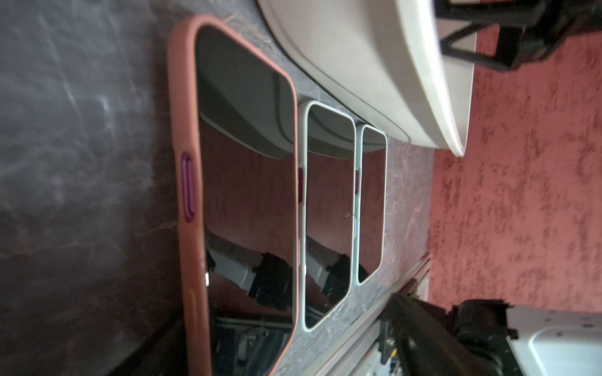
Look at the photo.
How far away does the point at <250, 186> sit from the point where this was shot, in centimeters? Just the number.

9.8

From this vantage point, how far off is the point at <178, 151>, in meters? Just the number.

0.073

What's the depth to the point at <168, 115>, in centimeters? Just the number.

8.2

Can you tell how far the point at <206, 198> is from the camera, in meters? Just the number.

0.078

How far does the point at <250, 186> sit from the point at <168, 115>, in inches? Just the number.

1.6

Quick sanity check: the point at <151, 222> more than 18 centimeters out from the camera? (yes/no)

No.

